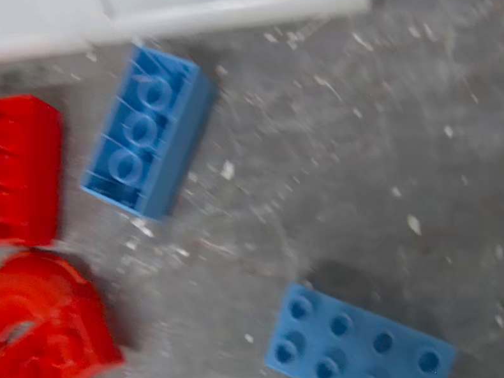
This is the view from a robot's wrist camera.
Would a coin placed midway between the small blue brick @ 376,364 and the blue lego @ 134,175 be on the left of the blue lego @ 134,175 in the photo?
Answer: no
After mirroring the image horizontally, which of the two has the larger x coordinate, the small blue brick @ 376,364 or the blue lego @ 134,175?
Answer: the blue lego
